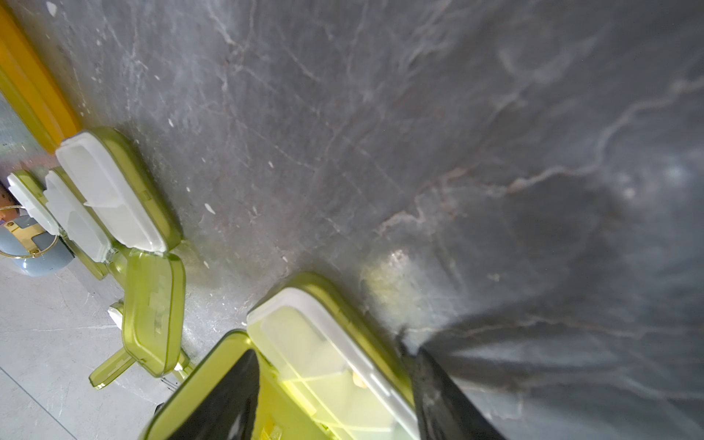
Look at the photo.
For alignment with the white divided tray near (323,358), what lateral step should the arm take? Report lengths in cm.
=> Something like 0.7 cm left.
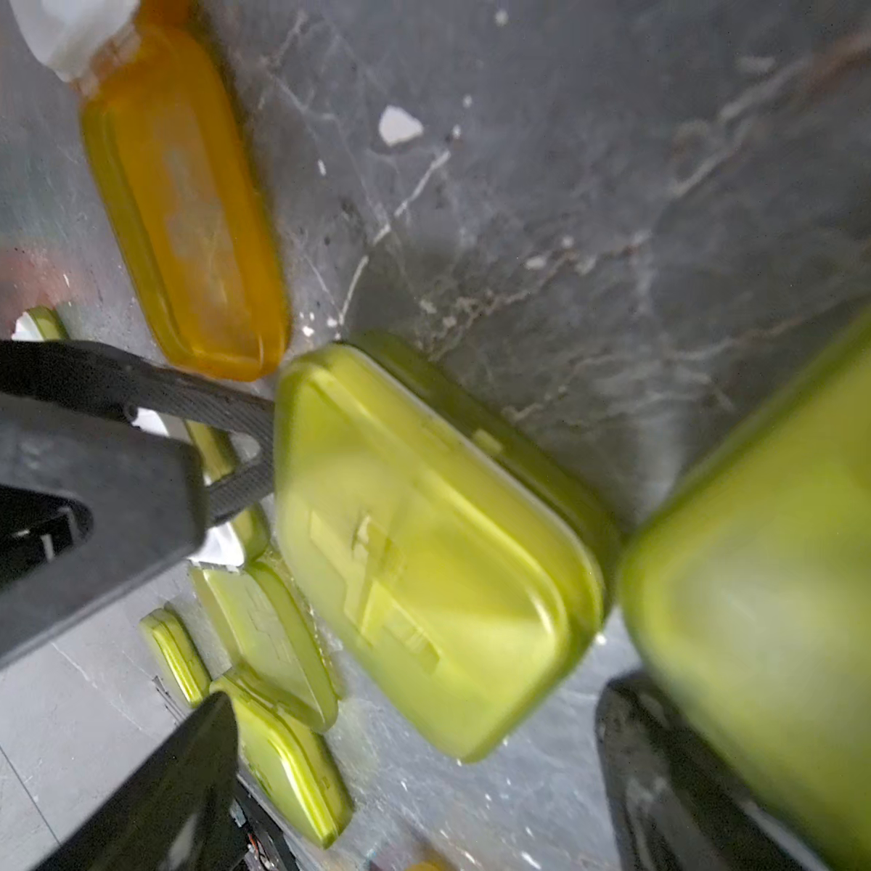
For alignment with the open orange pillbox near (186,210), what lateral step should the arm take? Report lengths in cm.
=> Something like 6.7 cm left.
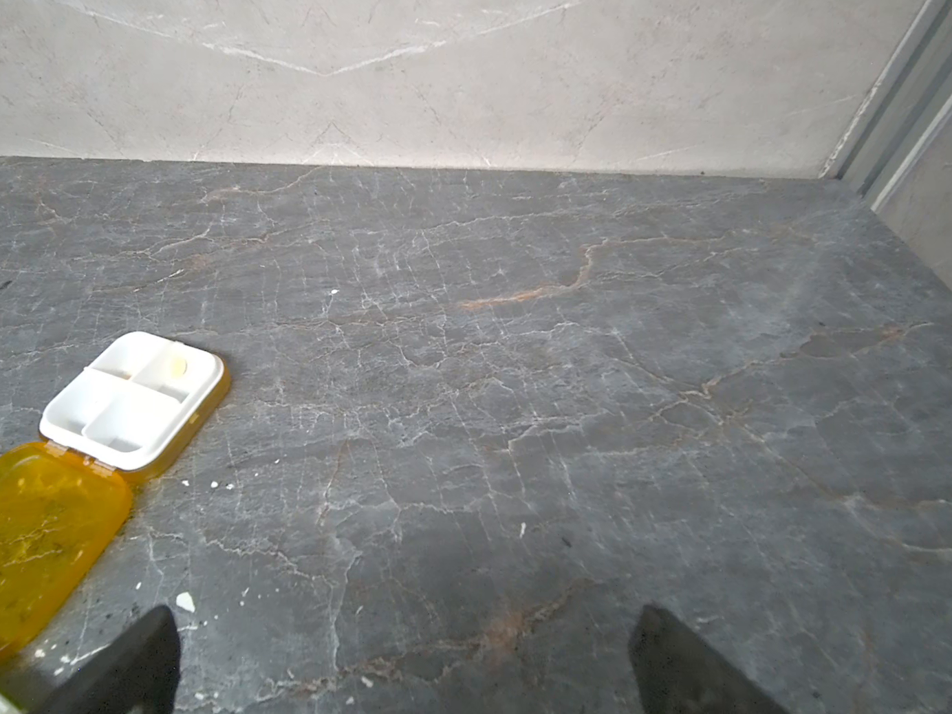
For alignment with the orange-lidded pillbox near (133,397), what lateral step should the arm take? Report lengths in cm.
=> Something like 13.6 cm left.
